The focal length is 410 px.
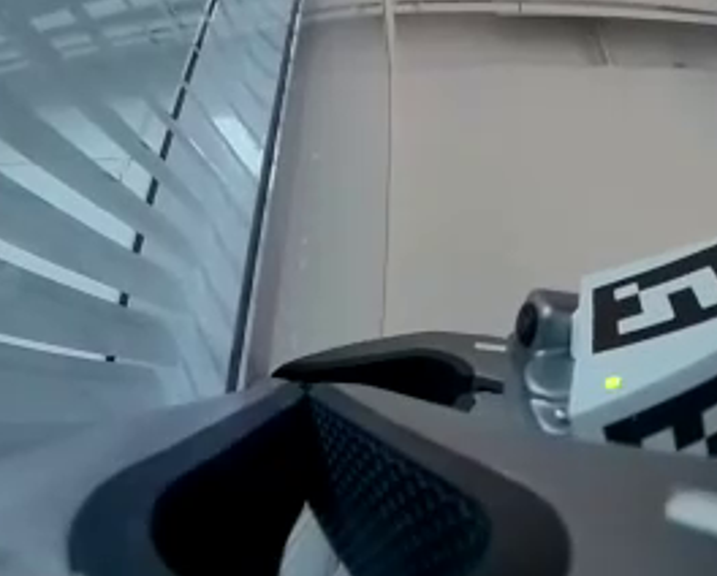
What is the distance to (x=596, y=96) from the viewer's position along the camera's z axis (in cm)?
175.6

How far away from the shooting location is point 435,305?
1558 millimetres

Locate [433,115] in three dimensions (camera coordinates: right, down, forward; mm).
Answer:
(361, -769, 1760)

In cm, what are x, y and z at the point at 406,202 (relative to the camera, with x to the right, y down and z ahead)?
(19.8, -34.1, 165.6)

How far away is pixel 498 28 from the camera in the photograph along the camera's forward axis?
6.211 feet

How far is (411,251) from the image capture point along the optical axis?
160.7 cm

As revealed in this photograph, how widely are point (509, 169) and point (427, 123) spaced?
0.414m

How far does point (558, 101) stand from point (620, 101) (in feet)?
1.119

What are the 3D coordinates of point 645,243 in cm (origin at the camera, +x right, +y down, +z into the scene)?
(118.7, -12.5, 157.8)

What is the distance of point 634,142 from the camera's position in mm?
1684

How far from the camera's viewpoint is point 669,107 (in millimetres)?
1721

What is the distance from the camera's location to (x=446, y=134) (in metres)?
1.734

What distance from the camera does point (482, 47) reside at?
1856mm

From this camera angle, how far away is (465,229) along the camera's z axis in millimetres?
1621

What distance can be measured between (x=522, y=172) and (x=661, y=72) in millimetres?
1114

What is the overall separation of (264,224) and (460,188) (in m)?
1.589

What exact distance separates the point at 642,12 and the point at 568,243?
1210mm

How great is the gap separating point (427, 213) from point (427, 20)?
118.1 centimetres
